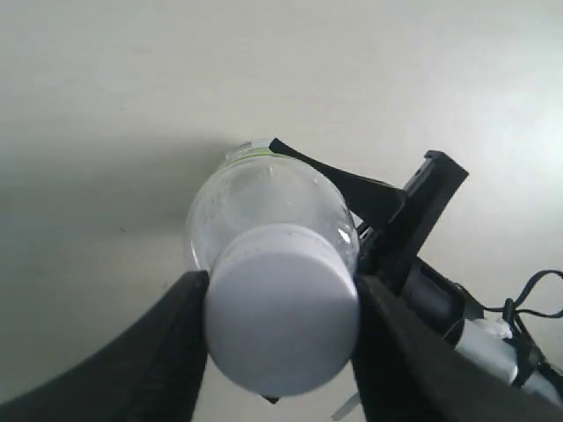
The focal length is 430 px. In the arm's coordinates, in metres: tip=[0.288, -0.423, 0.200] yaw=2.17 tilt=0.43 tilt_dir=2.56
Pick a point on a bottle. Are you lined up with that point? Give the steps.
Bottle: at (270, 230)
Going straight down, the gripper lands at: (285, 307)
Offset right in the picture ≈ -0.007 m
Offset up in the picture ≈ 0.024 m
Picture right, in the arm's axes = (cos(yaw), sin(yaw)) = (cos(2.17), sin(2.17)) = (-0.564, 0.826)
Picture up, in the arm's axes = (-sin(yaw), cos(yaw)) = (-0.826, -0.564)
Move = offset right × picture right + offset up × picture up = -0.007 × (-0.564, 0.826) + 0.024 × (-0.826, -0.564) = (-0.016, -0.019) m
Target = tip + move = (0.288, -0.423) + (-0.016, -0.019) = (0.272, -0.442) m
Length of the move = √((-0.016)² + (-0.019)²) = 0.025 m
Lined up (within 0.02 m)? 0.025 ≥ 0.02, so no
